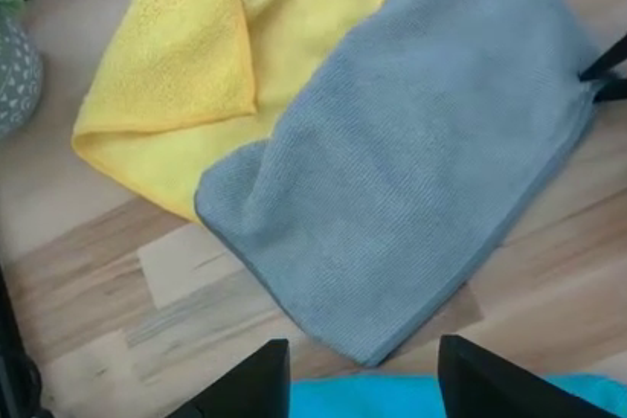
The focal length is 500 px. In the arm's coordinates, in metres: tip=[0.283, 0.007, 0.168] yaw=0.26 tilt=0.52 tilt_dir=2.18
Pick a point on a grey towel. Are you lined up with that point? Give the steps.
Grey towel: at (363, 206)
Going straight down, the gripper lands at: (394, 349)
Error right in the picture ≈ -0.014 m
Error up in the picture ≈ 0.078 m
Picture right, in the arm's axes = (cos(yaw), sin(yaw)) = (cos(0.26), sin(0.26)) = (0.966, 0.257)
Picture up, in the arm's axes = (-sin(yaw), cos(yaw)) = (-0.257, 0.966)
Move = error right * picture right + error up * picture up = -0.014 * (0.966, 0.257) + 0.078 * (-0.257, 0.966) = (-0.034, 0.072) m
Target = tip + move = (0.283, 0.007) + (-0.034, 0.072) = (0.249, 0.079) m
Distance to move = sqrt((-0.034)^2 + 0.072^2) = 0.080 m
Lined up (within 0.02 m)? 0.080 >= 0.02, so no
